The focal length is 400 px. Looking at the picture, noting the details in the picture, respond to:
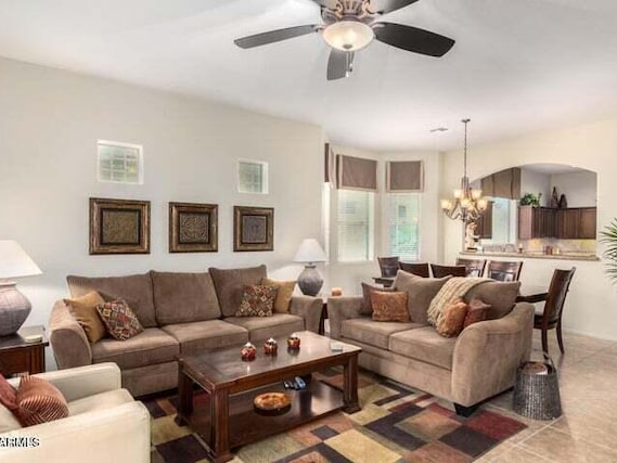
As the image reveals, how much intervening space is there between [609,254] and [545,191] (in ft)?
14.7

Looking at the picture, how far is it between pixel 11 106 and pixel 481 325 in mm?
4292

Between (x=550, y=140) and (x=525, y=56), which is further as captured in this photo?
(x=550, y=140)

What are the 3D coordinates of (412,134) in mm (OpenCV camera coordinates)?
(1562, -1450, 5936)

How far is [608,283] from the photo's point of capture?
16.5 feet

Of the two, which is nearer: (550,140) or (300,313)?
(300,313)

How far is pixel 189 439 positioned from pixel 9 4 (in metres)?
3.07

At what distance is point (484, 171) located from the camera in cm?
645

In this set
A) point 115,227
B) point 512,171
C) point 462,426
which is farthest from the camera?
point 512,171

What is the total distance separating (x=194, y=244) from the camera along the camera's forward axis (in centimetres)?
445

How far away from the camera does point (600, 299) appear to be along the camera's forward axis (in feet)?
16.8

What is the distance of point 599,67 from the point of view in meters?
3.46

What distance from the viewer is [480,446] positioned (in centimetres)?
251

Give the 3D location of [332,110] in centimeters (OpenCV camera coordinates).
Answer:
(29, -147, 478)

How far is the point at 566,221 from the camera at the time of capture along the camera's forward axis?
8791 millimetres

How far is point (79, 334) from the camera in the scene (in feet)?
9.43

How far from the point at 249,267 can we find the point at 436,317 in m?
2.28

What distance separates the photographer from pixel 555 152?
218 inches

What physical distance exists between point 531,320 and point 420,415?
131 centimetres

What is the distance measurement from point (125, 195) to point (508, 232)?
7.71 m

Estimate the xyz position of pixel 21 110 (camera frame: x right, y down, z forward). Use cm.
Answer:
(-253, -107, 349)

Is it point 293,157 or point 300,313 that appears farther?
point 293,157

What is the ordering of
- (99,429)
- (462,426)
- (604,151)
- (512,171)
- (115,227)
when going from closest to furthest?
(99,429), (462,426), (115,227), (604,151), (512,171)
